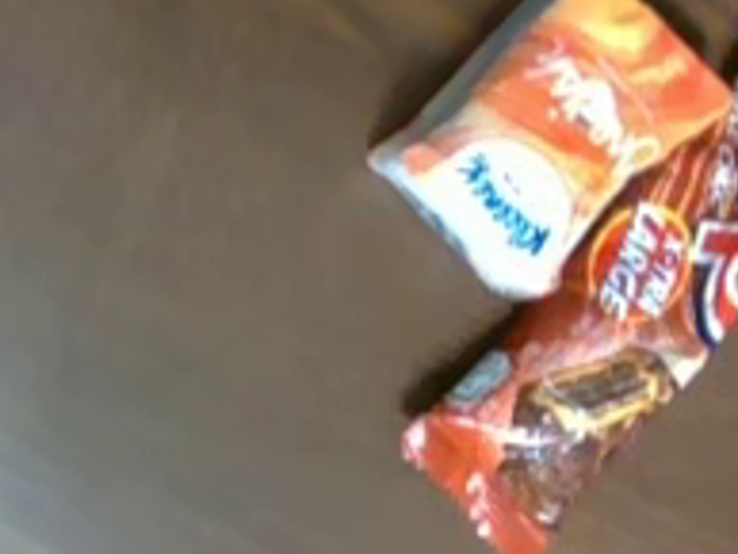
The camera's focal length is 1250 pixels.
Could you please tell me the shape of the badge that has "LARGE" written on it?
Round
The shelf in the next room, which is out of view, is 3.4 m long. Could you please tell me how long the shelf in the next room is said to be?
3.4 m
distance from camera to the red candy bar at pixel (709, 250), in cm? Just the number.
33.7
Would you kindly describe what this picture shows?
An orange and white packet and a red-orange wrapped bar lie next to each other on a brown surface.
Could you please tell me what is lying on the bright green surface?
The surface is brown, not green; two packets lie on it.
